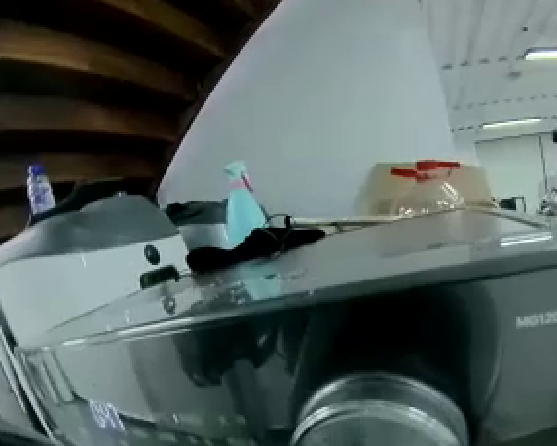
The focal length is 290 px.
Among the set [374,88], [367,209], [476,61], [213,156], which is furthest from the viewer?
[476,61]

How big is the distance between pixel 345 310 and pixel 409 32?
2.053 meters

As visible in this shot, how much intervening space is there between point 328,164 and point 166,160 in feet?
3.382

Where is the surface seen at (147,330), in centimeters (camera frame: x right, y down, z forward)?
(-6.3, 4.6, 13.5)

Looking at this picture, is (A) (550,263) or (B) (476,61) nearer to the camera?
(A) (550,263)

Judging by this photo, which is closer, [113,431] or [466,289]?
[466,289]

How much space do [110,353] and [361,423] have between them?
0.141 metres

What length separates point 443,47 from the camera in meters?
2.970

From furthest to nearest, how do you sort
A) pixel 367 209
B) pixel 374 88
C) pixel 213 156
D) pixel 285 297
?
pixel 213 156, pixel 374 88, pixel 367 209, pixel 285 297

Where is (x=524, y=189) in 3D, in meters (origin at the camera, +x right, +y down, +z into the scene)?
(5.040, -1.034, 4.980)

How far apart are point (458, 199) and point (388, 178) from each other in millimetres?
636

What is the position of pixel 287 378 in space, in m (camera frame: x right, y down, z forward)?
(0.001, 0.057, 0.101)

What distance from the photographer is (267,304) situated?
10.6cm

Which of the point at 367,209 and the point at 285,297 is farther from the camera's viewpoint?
the point at 367,209

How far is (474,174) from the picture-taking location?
1262mm

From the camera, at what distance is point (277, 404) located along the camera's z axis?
0.337 feet

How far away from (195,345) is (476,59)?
441.0 centimetres

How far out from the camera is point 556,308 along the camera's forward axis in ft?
0.205

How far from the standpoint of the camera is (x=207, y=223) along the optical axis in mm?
1279

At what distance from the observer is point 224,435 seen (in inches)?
4.53

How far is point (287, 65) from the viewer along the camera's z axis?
5.390ft

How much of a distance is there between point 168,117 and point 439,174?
1638mm

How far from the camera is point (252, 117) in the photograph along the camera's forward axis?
5.726 feet
